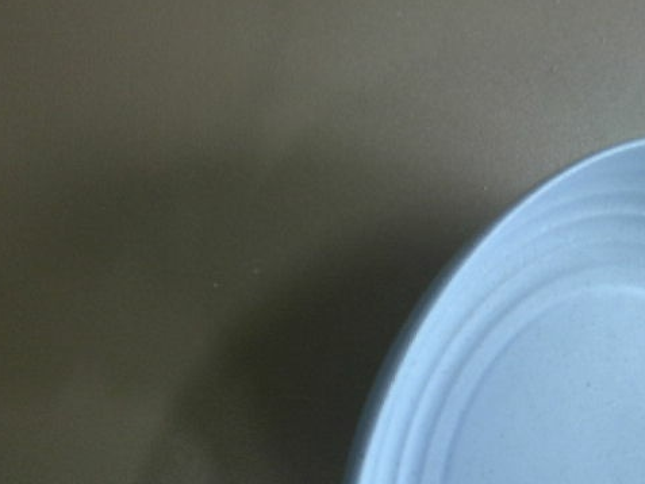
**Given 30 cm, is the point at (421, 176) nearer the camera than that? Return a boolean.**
true

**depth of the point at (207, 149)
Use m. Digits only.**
0.183

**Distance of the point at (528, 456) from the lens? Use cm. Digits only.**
19.9

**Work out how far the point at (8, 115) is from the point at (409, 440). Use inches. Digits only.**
5.5

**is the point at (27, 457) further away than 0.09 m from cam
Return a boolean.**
true

